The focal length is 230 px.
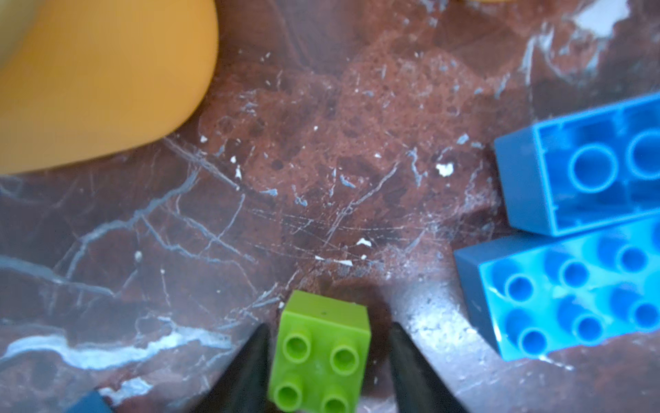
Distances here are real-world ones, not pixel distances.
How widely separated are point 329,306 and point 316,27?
10.5 centimetres

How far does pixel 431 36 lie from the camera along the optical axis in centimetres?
9.1

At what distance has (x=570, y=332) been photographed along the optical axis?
0.071m

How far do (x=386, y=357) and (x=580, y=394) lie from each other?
78 millimetres

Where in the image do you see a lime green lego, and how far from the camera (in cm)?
(321, 357), 7.9 cm

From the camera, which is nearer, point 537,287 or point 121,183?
point 537,287

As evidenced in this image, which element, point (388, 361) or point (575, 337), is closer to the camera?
point (575, 337)

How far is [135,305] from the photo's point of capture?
0.106 meters

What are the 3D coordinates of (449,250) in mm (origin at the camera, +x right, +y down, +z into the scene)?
(49, 17, 94)

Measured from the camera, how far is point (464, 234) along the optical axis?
94 millimetres

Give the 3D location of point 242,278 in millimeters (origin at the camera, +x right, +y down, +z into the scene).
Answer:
(-38, 30, 102)

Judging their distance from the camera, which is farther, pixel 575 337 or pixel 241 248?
pixel 241 248

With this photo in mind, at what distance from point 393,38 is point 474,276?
0.090 m

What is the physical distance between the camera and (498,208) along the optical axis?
0.302 ft

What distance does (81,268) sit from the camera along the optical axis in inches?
4.23

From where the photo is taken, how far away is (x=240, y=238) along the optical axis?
0.101 metres

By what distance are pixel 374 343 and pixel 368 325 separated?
23 mm

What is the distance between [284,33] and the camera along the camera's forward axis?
95 mm
